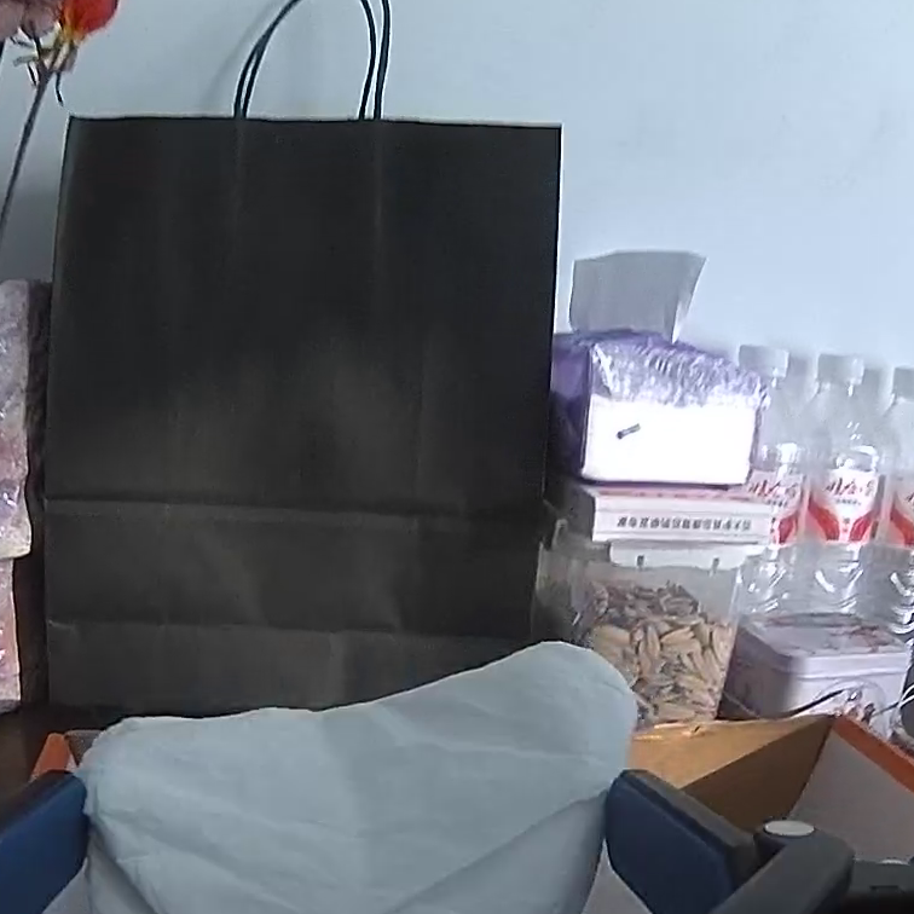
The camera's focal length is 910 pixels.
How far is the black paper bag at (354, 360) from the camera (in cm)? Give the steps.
Real span ≈ 24.6 cm
Edge pixels: (53, 344), (548, 371)
Span in pixels = √((548 − 53)² + (371 − 344)²) = 496 px
Depth = focal length × real span / span in pixels = 910 × 24.6 / 496 = 45.1 cm
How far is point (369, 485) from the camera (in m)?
0.449
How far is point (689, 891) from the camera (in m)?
0.111
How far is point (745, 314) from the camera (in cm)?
53.5
